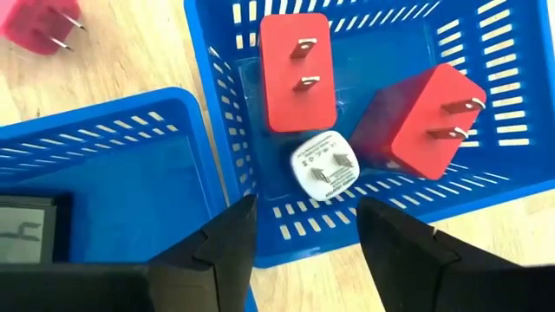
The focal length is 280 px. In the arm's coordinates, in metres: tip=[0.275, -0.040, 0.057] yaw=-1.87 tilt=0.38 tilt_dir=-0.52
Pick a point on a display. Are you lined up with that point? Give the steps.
Display: at (21, 230)
Where the gripper would land: (287, 189)
Gap right in the image ~ -0.139 m
Gap up in the image ~ -0.020 m
Image right, in the arm's axes = (cos(yaw), sin(yaw)) = (cos(-1.87), sin(-1.87)) = (-0.295, -0.956)
Image up, in the arm's axes = (-sin(yaw), cos(yaw)) = (0.956, -0.295)
Move = gap right * image right + gap up * image up = -0.139 * (-0.295, -0.956) + (-0.020) * (0.956, -0.295) = (0.022, 0.139) m
Target = tip + move = (0.275, -0.040) + (0.022, 0.139) = (0.297, 0.099) m
Distance to move = sqrt(0.022**2 + 0.139**2) = 0.141 m
Lined up (within 0.02 m)? 0.141 >= 0.02, so no
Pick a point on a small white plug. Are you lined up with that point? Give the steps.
Small white plug: at (323, 165)
Where the gripper would land: (287, 189)
Gap right in the image ~ 0.011 m
Gap up in the image ~ 0.015 m
Image right, in the arm's axes = (cos(yaw), sin(yaw)) = (cos(-1.87), sin(-1.87)) = (-0.295, -0.956)
Image up, in the arm's axes = (-sin(yaw), cos(yaw)) = (0.956, -0.295)
Move = gap right * image right + gap up * image up = 0.011 * (-0.295, -0.956) + 0.015 * (0.956, -0.295) = (0.011, -0.015) m
Target = tip + move = (0.275, -0.040) + (0.011, -0.015) = (0.286, -0.055) m
Distance to move = sqrt(0.011**2 + (-0.015)**2) = 0.019 m
Lined up (within 0.02 m)? 0.019 < 0.02, so yes
